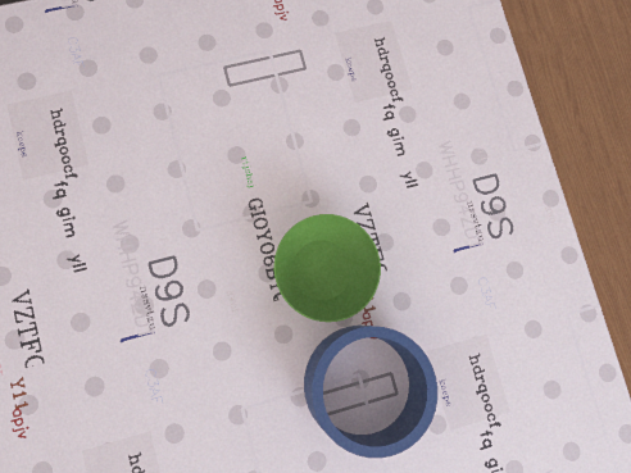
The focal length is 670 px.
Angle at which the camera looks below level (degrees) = 80 deg
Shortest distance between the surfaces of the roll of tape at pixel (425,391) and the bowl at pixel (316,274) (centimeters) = 0.8 centimeters
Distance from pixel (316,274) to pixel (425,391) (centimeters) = 12.0 centimeters
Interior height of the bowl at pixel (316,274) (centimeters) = 3.0 centimeters
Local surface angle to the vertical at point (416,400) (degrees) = 0 deg
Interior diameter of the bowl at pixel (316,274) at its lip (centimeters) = 7.9 centimeters
